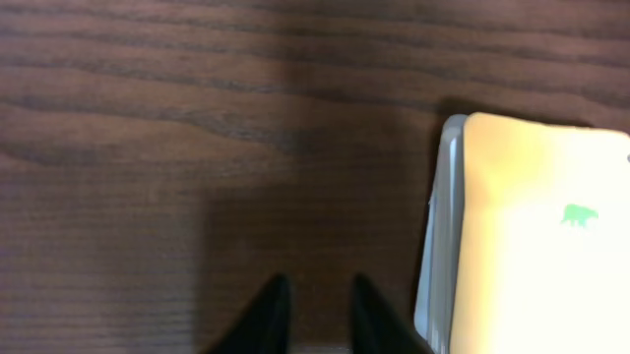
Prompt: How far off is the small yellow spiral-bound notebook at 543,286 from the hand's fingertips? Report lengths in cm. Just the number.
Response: 7.1

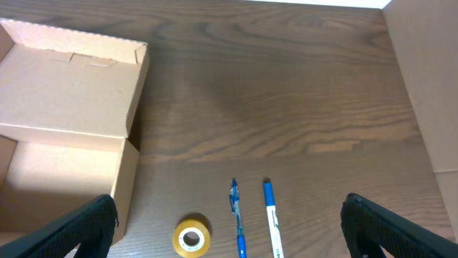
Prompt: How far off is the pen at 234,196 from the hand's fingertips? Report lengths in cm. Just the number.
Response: 30.7

